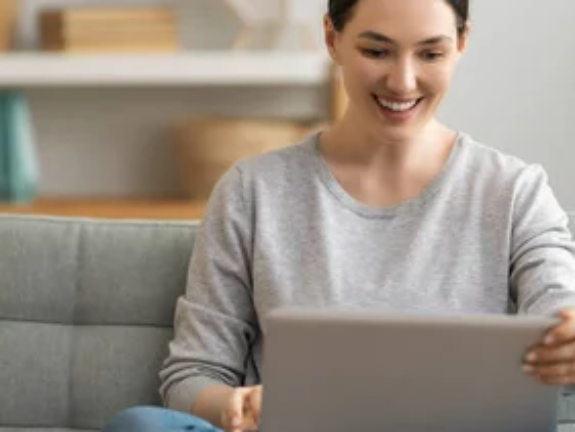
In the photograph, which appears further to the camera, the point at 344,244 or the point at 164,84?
the point at 164,84

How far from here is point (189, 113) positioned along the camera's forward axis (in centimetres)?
427

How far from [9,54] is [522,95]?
1.17m

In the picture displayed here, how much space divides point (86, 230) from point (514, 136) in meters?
2.00

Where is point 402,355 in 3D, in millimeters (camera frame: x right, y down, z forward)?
(114, 138, 1793)

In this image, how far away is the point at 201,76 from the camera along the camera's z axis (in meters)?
3.96

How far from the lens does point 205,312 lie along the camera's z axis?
7.13 ft

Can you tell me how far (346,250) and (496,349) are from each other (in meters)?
0.42

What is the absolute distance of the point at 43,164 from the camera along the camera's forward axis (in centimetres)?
427

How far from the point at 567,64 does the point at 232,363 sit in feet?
7.17

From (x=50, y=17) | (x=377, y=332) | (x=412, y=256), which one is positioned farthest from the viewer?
(x=50, y=17)

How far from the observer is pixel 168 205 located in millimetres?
4052

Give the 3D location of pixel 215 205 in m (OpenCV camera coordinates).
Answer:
(-0.09, -0.01, 2.24)

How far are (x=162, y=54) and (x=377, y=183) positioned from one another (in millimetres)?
1812

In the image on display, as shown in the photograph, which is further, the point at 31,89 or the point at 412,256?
the point at 31,89

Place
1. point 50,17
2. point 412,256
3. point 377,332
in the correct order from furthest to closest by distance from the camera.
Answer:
point 50,17
point 412,256
point 377,332

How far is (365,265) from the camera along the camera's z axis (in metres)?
2.17

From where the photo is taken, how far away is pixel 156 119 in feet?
14.0

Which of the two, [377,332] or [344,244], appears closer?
[377,332]

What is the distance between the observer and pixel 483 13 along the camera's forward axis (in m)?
4.16

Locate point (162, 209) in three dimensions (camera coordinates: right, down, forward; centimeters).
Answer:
(-28, -1, 405)

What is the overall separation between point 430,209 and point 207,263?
28 cm

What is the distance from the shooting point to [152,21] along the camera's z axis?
401 cm
